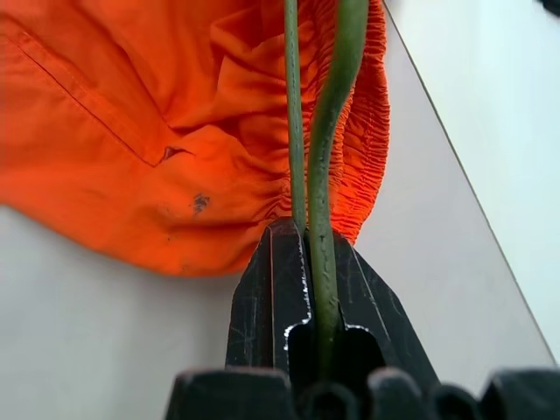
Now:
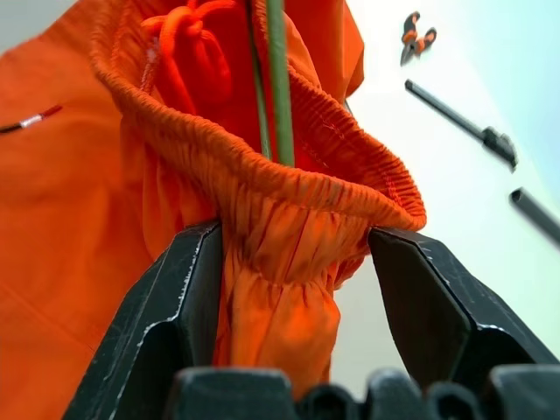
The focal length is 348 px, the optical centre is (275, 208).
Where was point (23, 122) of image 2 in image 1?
out of view
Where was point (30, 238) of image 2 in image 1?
[23, 130]
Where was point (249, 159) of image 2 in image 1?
moved
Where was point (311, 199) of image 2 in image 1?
moved
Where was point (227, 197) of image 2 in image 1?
moved
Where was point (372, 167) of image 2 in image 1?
moved
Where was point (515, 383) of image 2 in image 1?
on the gripper
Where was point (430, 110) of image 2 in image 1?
out of view
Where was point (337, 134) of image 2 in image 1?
moved
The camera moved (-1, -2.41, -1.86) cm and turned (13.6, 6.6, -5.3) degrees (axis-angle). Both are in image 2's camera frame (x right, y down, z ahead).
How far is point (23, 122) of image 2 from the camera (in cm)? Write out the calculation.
Same point in image 1: out of view, so can't triangulate
Estimated depth ~ 18.3 cm
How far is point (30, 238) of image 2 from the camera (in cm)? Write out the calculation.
Same point in image 1: (23, 130)
Lens distortion: small
With the camera's turn undone = (23, 130) rotated by (-13.6, -6.6, 5.3) degrees = (-28, 184)
Parallax in x = -28 - 30 = -58 px
Pixels from centre = -28 - 275 = -303 px
Depth = (focal length * move right - pixels from centre * move ahead) / parallax = (348 * (-1) - (-303) * (-1.86)) / (-58) = (-348 - 563.58) / (-58) = -911.58 / (-58) = 15.7 cm
